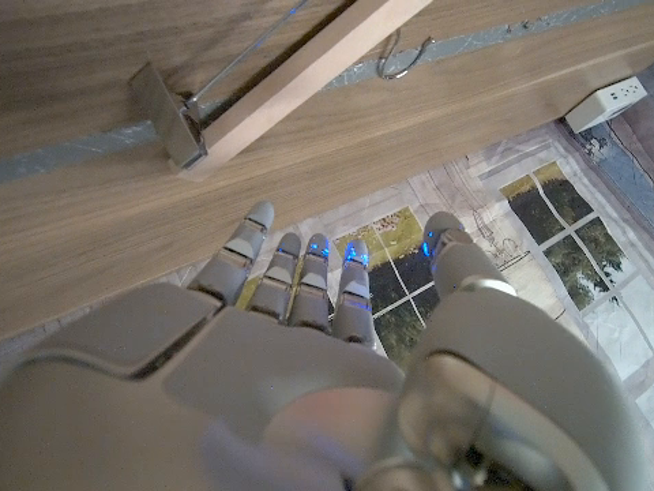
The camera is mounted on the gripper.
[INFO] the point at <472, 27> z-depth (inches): 10.0
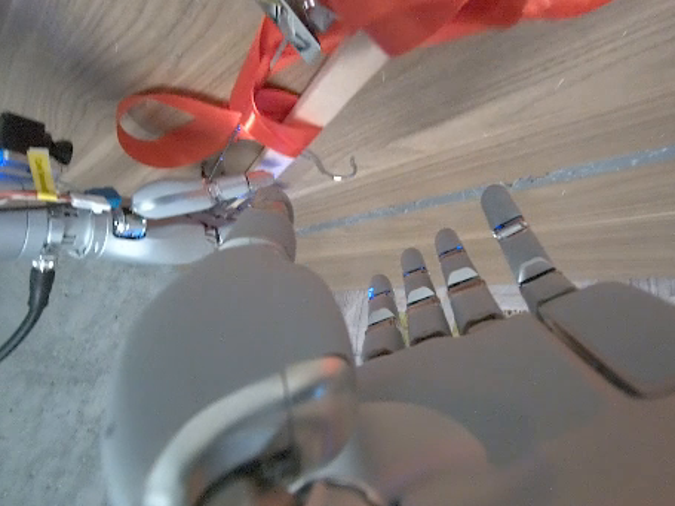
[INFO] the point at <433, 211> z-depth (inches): 13.1
